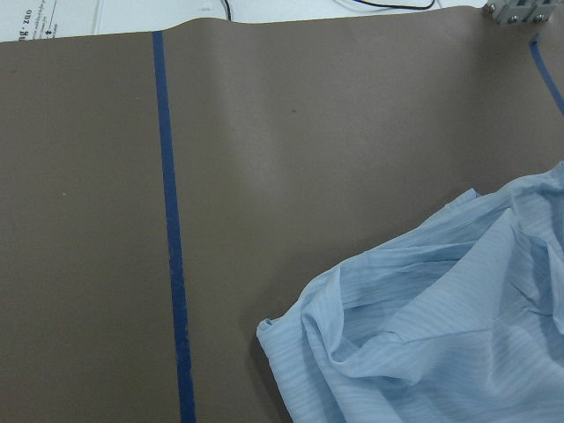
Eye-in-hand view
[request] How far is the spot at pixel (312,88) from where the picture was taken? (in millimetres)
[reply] It's about 401 millimetres away.
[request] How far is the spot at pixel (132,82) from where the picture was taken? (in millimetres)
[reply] It's about 387 millimetres away.
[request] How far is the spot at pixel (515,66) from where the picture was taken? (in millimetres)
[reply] It's about 434 millimetres away.
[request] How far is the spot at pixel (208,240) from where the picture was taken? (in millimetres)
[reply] It's about 330 millimetres away.
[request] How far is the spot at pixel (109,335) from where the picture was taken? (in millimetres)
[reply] It's about 295 millimetres away.
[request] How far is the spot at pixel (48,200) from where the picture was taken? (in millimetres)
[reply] It's about 333 millimetres away.
